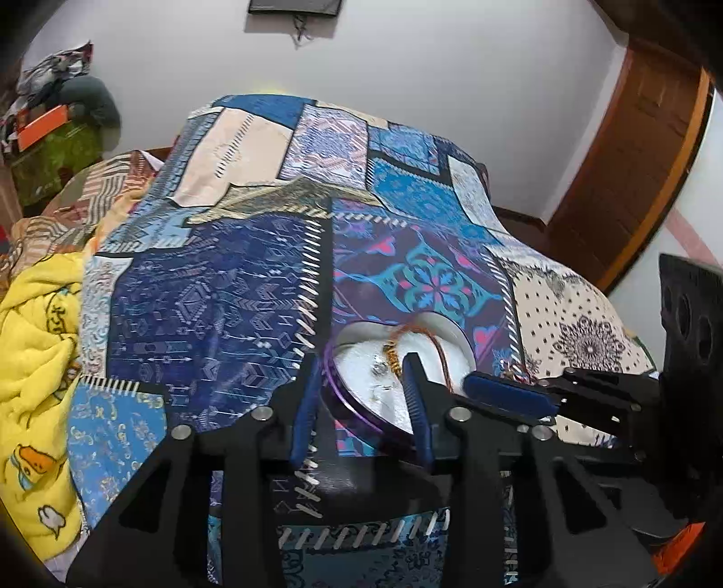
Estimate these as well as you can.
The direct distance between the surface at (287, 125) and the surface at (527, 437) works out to 25.9 inches.
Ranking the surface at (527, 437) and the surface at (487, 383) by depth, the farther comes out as the surface at (487, 383).
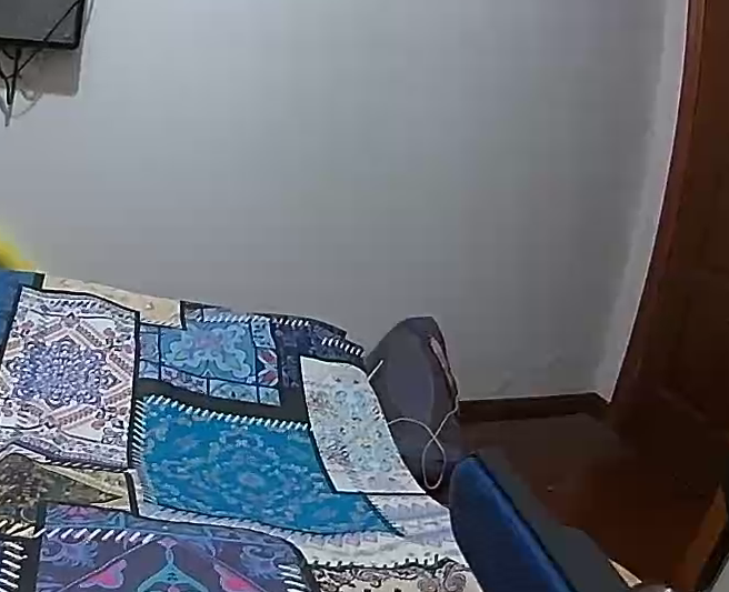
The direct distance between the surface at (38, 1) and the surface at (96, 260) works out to 24.9 inches.
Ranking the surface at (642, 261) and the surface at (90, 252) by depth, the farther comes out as the surface at (642, 261).
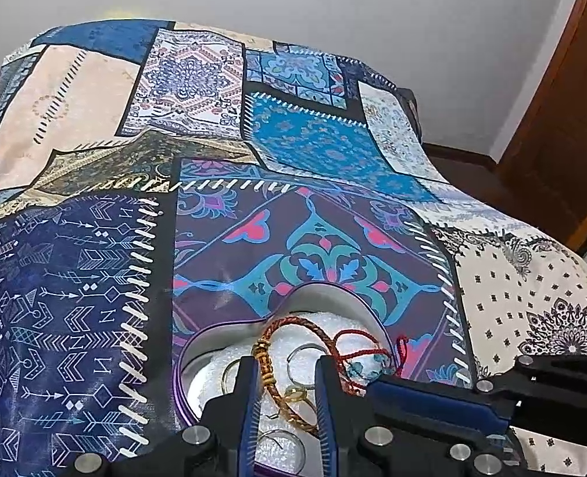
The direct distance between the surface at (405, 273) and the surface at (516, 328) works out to 4.7 inches.
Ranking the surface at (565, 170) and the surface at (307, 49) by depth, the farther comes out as the surface at (565, 170).
